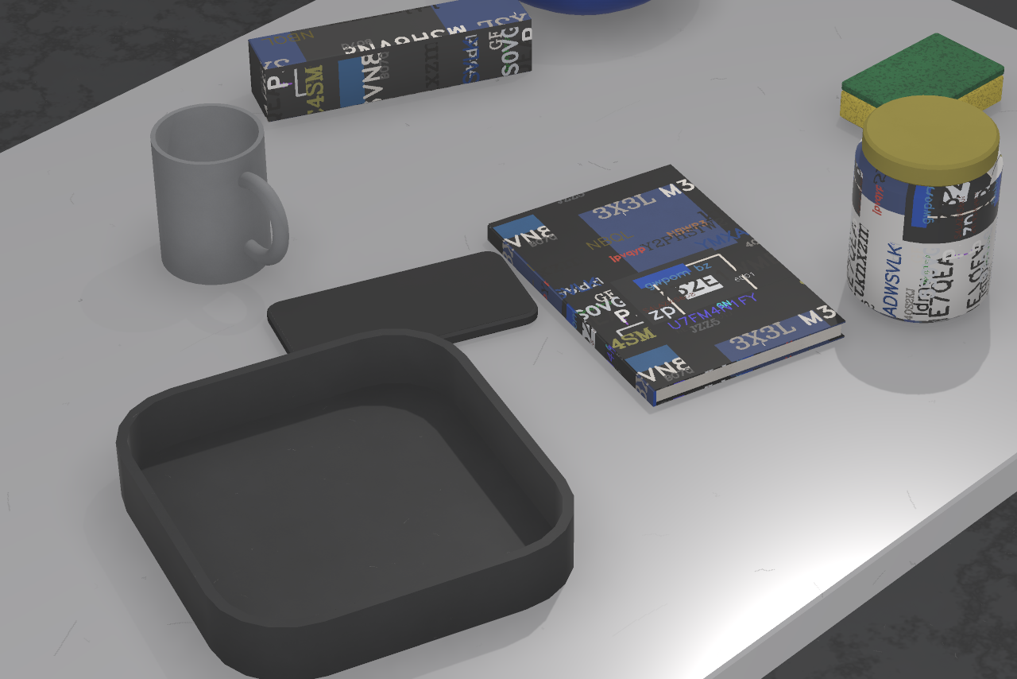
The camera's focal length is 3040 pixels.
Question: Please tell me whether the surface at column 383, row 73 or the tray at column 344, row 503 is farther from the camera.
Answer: My answer is the surface at column 383, row 73.

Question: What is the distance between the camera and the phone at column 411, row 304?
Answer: The phone at column 411, row 304 sits about 1.81 m away.

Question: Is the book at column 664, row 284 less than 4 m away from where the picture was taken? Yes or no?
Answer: Yes.

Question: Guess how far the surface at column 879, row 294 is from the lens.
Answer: That's 1.80 m.

